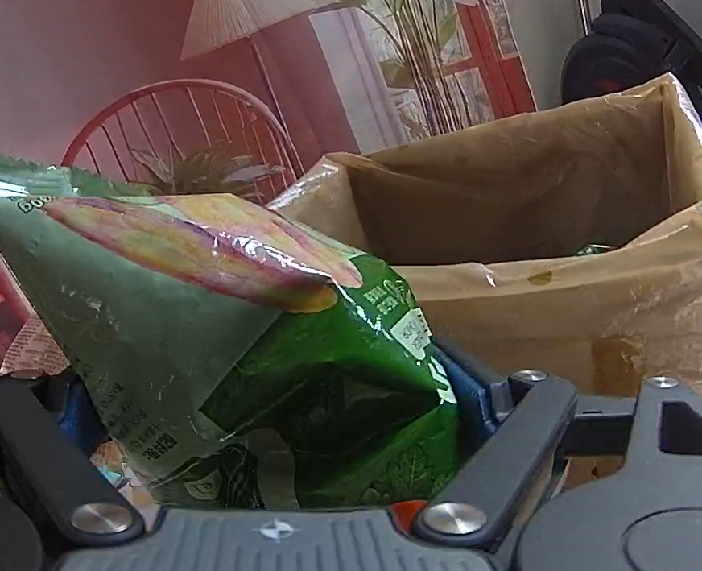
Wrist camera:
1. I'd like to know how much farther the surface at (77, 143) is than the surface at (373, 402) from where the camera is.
about 29.1 inches
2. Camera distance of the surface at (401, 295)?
about 4.8 inches
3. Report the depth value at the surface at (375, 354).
about 4.2 inches
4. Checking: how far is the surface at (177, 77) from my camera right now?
about 34.2 inches
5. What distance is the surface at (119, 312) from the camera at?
about 3.8 inches
